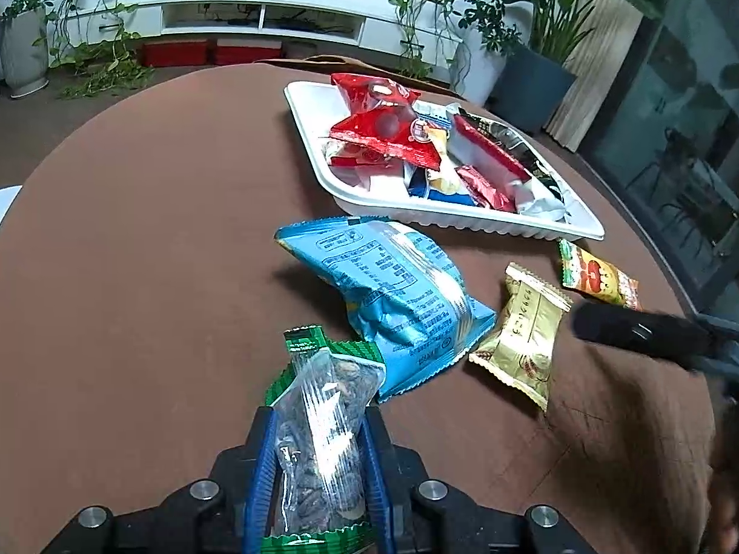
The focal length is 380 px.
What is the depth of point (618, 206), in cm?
191.9
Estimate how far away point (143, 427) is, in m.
0.15
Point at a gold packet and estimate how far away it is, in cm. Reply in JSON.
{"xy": [515, 352], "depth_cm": 19.3}
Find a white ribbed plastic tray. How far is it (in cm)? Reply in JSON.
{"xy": [317, 106], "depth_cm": 33.4}
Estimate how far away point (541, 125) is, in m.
2.04
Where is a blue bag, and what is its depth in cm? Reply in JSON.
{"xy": [404, 295], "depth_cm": 17.0}
